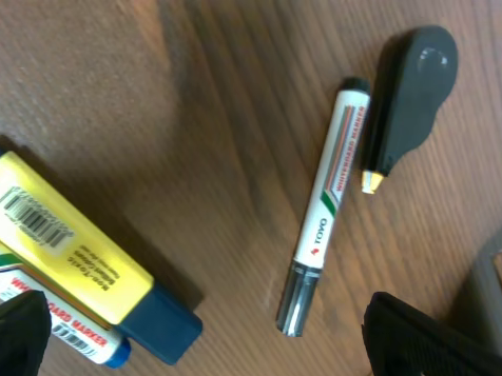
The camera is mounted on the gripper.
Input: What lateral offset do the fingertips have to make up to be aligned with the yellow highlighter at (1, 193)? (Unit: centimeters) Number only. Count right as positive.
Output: -6.9
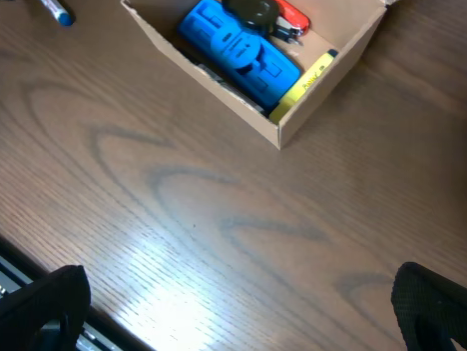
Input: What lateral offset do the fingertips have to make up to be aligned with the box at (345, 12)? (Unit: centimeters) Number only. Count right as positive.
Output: 10.2
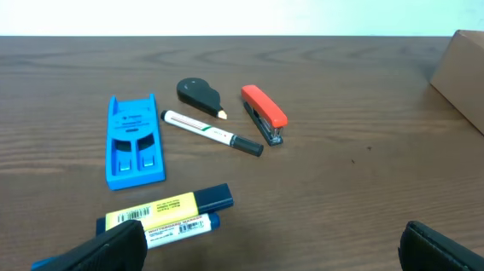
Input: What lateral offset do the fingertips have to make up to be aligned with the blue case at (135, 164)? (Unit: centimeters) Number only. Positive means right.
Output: -13.5
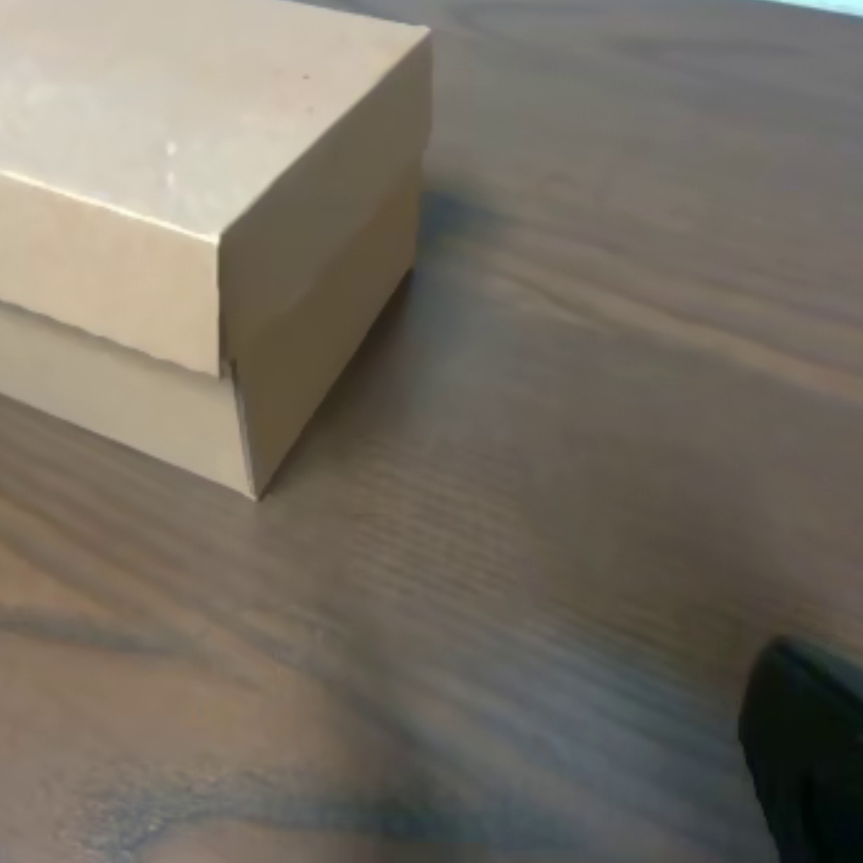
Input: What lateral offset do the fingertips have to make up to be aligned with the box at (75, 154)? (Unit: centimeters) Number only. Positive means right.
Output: -6.9
